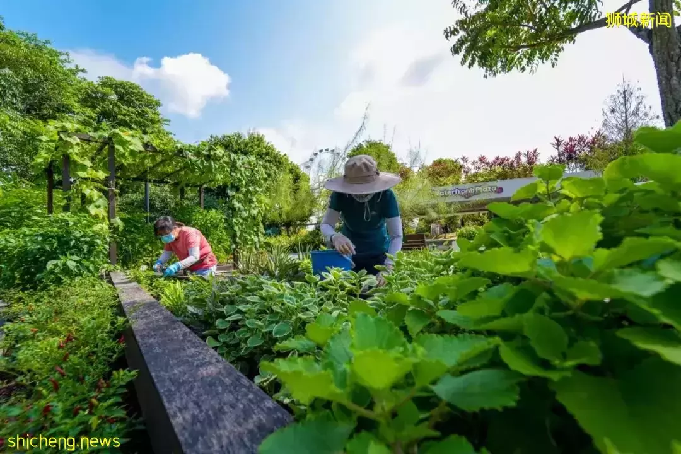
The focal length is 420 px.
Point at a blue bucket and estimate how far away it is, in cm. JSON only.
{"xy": [329, 260], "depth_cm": 222.8}
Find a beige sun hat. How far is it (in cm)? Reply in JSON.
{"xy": [362, 178], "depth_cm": 257.0}
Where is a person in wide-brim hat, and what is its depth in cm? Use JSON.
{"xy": [364, 215], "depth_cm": 263.0}
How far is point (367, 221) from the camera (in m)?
2.630
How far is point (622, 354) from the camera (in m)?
0.812
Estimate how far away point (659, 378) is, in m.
0.780
